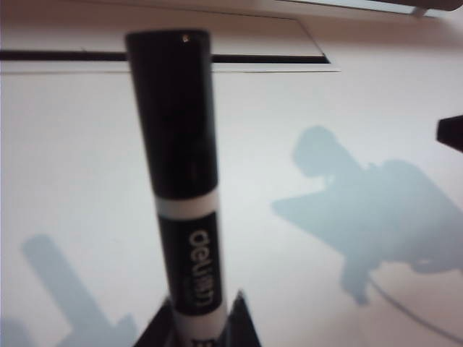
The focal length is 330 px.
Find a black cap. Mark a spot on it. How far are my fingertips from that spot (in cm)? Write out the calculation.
Where the fingertips would meet: pixel (205, 305), depth: about 9.5 cm
Black cap: pixel (169, 61), depth: about 5.1 cm
Ahead = object depth - fingertip depth = 5.1 - 9.5 = -4.4 cm
Right of the fingertips: about -0.1 cm
Down from the fingertips: about -5.6 cm
Distance = sqrt(ahead^2 + right^2 + down^2) = sqrt((-4.4)^2 + (-0.1)^2 + (-5.6)^2) = 7.1 cm
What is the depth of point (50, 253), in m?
0.194
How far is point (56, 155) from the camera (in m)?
0.230
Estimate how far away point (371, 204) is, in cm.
29.7
